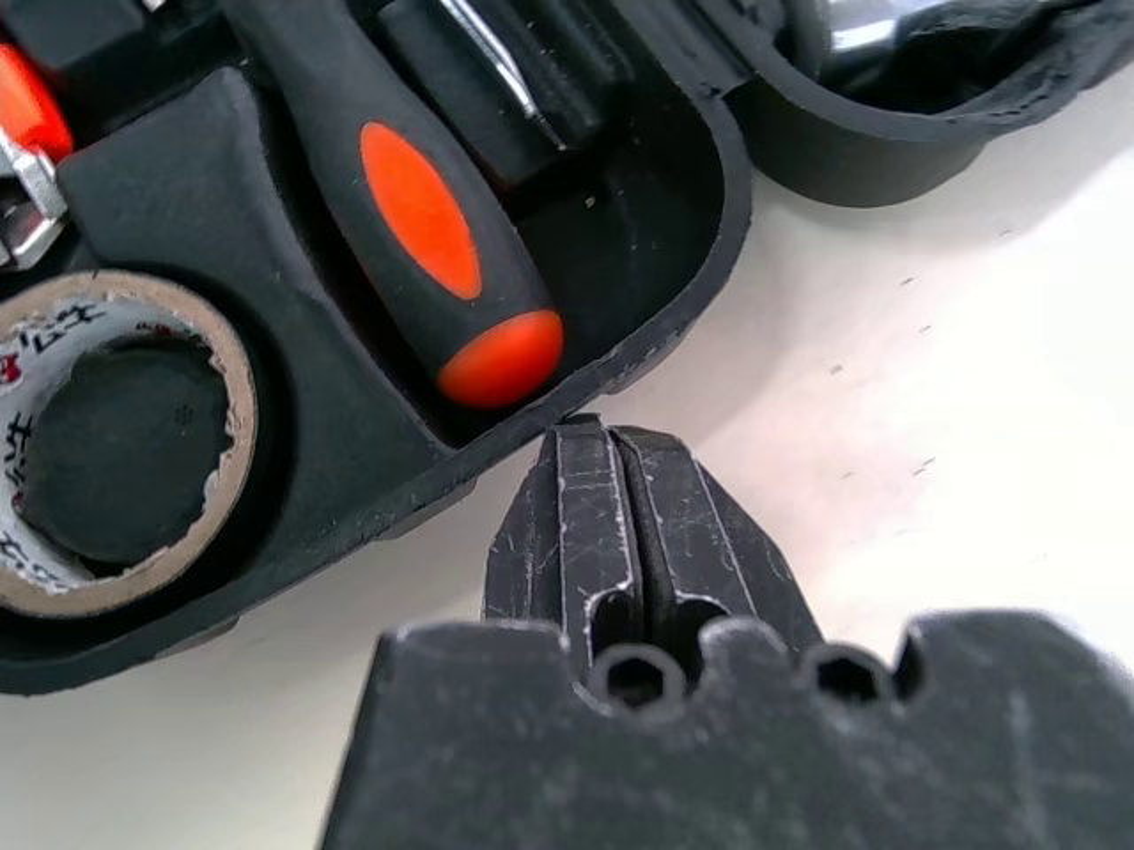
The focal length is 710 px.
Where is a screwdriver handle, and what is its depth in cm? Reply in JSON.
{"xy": [434, 243], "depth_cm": 10.9}
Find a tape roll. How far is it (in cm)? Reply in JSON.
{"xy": [73, 317], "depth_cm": 11.6}
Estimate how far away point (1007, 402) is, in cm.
12.6
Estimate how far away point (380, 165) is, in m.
0.112
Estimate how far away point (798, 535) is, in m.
0.123
